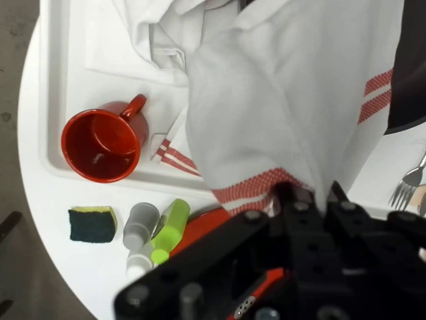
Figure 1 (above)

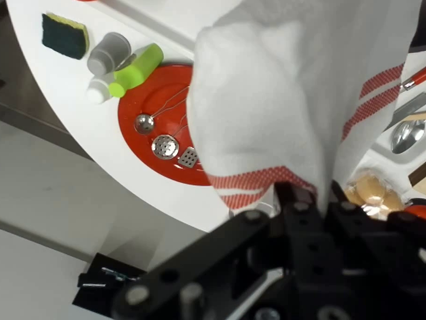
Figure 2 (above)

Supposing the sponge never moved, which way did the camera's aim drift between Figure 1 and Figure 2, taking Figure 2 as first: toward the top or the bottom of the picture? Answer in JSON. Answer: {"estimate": "the top"}
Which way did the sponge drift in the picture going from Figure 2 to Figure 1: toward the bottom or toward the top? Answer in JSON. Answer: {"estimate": "toward the bottom"}
